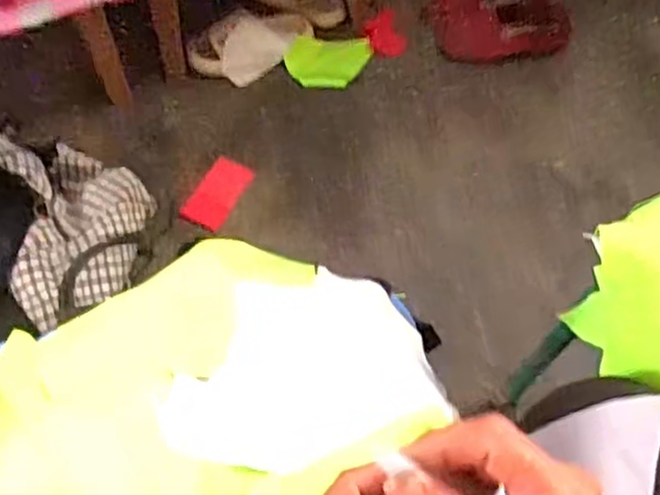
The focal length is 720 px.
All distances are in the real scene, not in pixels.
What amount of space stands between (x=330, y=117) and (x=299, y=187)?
0.16 metres

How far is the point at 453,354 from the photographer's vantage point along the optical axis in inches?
40.47

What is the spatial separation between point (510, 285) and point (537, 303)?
0.05 meters

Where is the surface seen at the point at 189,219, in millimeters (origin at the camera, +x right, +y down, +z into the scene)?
(-218, -43, 1111)

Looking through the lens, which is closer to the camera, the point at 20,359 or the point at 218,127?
the point at 20,359

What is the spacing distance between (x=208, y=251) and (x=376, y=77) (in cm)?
73.7

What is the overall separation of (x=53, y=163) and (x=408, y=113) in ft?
1.88

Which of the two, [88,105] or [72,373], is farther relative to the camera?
[88,105]

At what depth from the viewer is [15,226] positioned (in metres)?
1.02

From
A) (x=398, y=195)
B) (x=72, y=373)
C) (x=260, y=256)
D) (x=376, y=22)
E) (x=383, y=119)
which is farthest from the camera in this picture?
(x=376, y=22)

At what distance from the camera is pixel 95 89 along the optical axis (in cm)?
115.9

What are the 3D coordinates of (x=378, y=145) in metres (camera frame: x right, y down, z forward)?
(0.078, -0.163, 1.156)

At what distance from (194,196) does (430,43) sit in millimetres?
524

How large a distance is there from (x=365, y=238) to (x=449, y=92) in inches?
13.56

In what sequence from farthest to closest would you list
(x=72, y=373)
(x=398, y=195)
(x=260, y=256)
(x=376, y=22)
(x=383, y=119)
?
(x=376, y=22) → (x=383, y=119) → (x=398, y=195) → (x=260, y=256) → (x=72, y=373)

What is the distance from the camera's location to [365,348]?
2.086 feet

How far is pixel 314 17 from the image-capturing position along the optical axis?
1.32m

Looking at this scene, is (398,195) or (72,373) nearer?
(72,373)

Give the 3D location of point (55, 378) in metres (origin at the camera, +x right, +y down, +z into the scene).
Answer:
(-0.218, 0.104, 0.571)

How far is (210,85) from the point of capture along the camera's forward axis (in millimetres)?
1237

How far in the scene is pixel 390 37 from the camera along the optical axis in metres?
1.32

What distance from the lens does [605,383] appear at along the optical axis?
53.9 centimetres

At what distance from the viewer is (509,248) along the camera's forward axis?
3.490 ft
